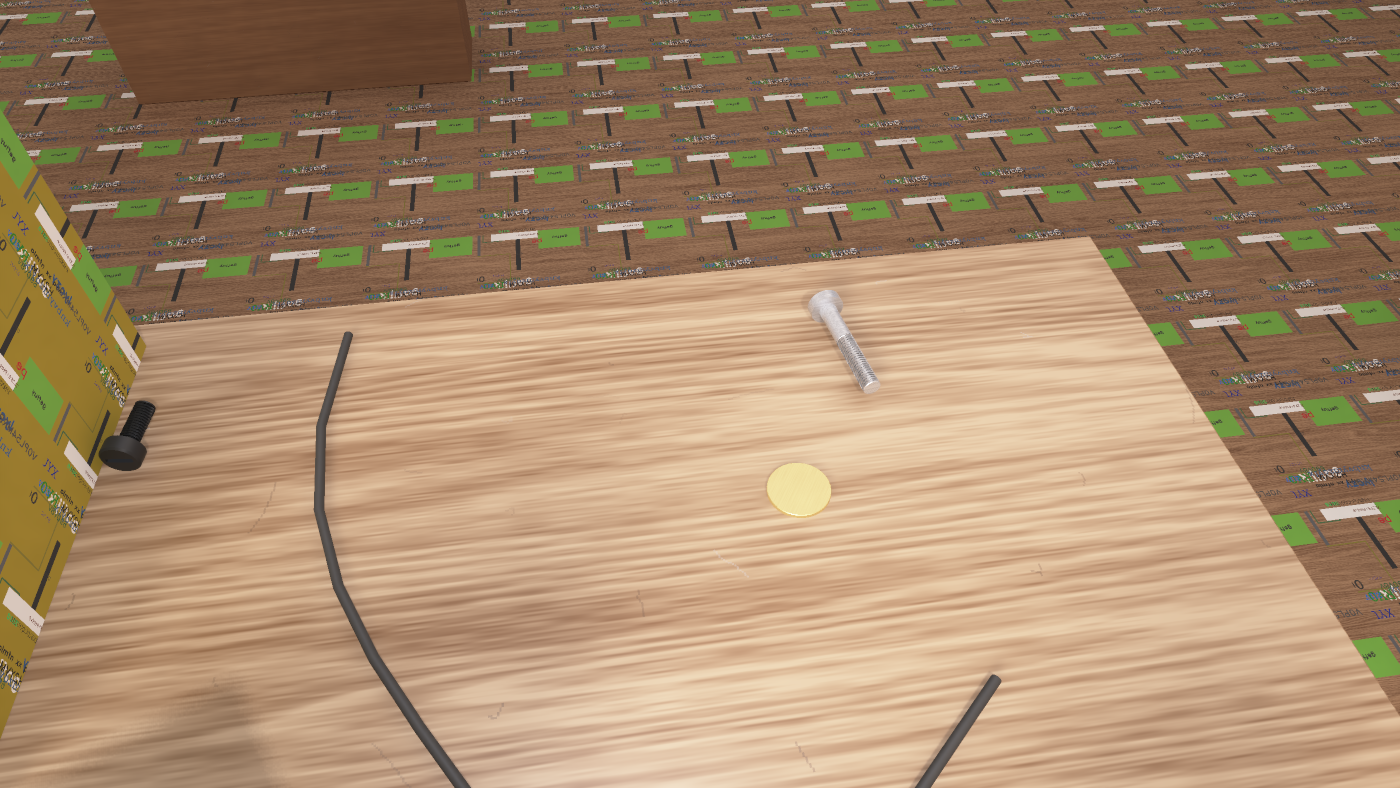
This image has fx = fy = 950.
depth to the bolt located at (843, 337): 41.3 cm
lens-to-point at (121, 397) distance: 39.5 cm
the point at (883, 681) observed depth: 32.1 cm
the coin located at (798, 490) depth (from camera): 37.0 cm
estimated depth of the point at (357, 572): 34.7 cm
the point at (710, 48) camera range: 206.7 cm
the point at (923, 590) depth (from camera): 34.4 cm
